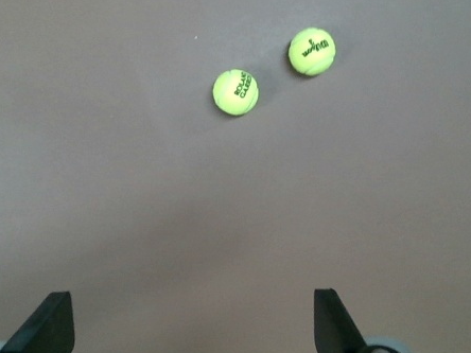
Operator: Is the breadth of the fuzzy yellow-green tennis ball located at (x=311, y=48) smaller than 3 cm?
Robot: Nope
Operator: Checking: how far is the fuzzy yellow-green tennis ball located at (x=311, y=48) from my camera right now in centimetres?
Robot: Roughly 58.7 cm
